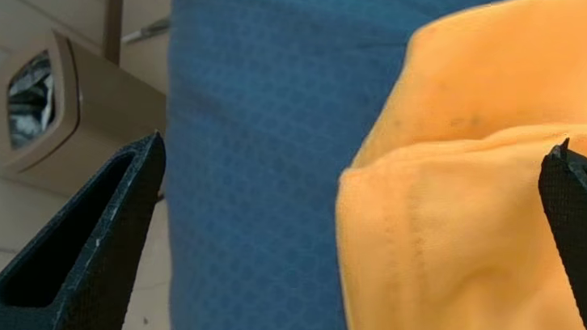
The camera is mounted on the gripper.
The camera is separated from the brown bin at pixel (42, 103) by 82.6 centimeters.
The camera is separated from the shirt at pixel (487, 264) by 13.5 centimeters.
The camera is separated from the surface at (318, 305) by 16.7 centimeters.
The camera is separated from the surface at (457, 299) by 13.9 centimeters.
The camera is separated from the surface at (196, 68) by 23.1 centimeters.
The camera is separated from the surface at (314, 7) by 20.5 centimeters.
